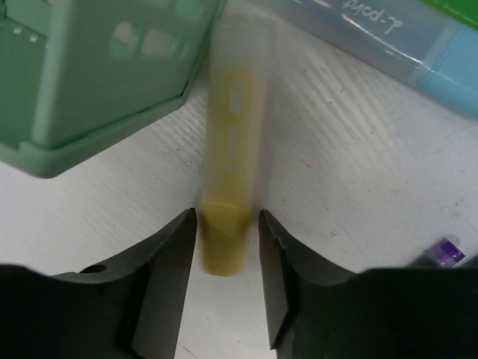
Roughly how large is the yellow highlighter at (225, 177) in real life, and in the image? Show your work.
Physical size ≈ 12.0 cm
Opposite edges: (214, 274), (245, 20)
Size in pixels = √((245 - 214)² + (274 - 20)²) = 256 px
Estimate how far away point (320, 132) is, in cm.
13.0
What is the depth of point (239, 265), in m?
0.157
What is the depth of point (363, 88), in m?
0.121
